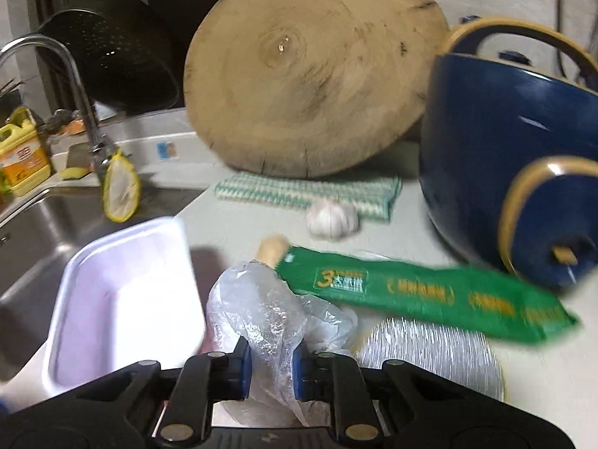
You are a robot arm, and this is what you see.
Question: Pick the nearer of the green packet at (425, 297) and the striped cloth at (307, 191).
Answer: The green packet

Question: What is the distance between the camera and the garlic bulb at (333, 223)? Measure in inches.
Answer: 11.7 in

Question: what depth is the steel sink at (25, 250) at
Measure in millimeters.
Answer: 692 mm

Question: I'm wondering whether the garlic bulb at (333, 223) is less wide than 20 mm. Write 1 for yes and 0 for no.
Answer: 0

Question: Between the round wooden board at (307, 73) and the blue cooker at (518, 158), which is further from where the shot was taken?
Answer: The round wooden board

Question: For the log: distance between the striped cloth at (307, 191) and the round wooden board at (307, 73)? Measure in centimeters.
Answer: 14.8 cm

